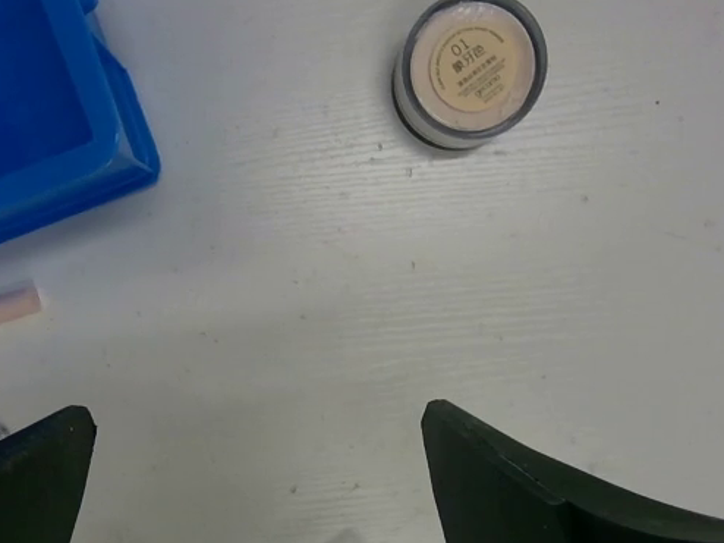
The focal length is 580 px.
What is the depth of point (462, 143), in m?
0.26
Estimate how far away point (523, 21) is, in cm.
24.1
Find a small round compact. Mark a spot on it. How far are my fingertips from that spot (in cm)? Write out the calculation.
Where the fingertips would meet: at (256, 413), depth ≈ 14.9 cm
Small round compact: at (471, 69), depth ≈ 24.5 cm
Ahead = object depth - fingertip depth = 24.5 - 14.9 = 9.6 cm
Right of the fingertips ≈ 8.8 cm
Down from the fingertips ≈ -13.4 cm
Distance = sqrt(ahead^2 + right^2 + down^2) = sqrt(9.6^2 + 8.8^2 + (-13.4)^2) = 18.7 cm
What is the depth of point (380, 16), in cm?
26.8
